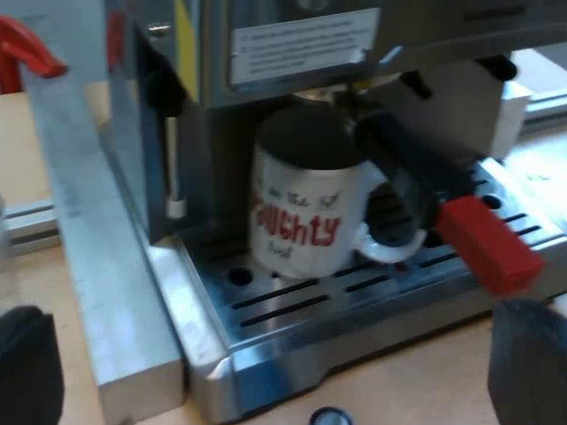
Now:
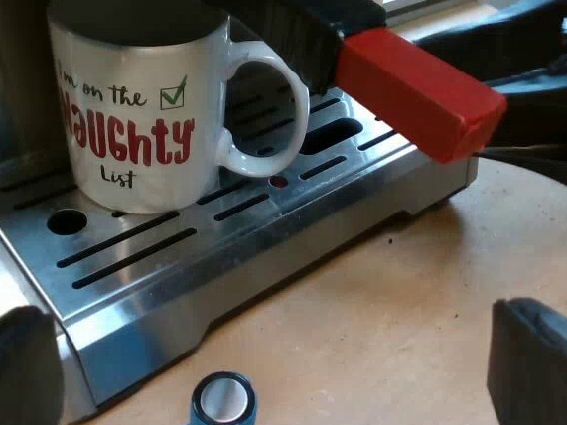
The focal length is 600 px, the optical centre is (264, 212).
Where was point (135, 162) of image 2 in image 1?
[294, 241]
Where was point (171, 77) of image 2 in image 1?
[329, 190]
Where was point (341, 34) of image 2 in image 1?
[442, 199]
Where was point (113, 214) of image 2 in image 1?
[272, 275]
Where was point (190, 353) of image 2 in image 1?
[312, 388]
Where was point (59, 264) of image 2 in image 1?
[232, 306]
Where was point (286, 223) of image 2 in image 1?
[400, 302]
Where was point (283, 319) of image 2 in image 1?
[388, 377]
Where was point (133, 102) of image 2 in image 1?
[301, 203]
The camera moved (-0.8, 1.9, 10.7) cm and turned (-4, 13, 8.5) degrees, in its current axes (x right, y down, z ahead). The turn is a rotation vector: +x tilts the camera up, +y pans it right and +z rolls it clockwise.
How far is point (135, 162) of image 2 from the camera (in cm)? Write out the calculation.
Match in image 1: (294, 241)
Lens distortion: small
With the camera's turn undone = (294, 241) rotated by (4, -13, -8.5) degrees = (158, 205)
Shift in y = 205 - 162 = 43 px
Pixels from centre = 205 - 212 = -7 px
Depth = (focal length · move down - pixels from centre · move ahead) / shift = (600 · 1.9 - (-7) · 10.7) / 43 = (1140 - (-74.9)) / 43 = 1214.9 / 43 = 28.3 cm
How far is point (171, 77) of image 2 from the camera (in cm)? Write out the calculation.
Match in image 1: (329, 190)
Lens distortion: small
With the camera's turn undone = (329, 190) rotated by (4, -13, -8.5) degrees = (186, 148)
Shift in y = 148 - 77 = 71 px
Pixels from centre = 148 - 212 = -64 px
Depth = (focal length · move down - pixels from centre · move ahead) / shift = (600 · 1.9 - (-64) · 10.7) / 71 = (1140 - (-684.8)) / 71 = 1824.8 / 71 = 25.7 cm
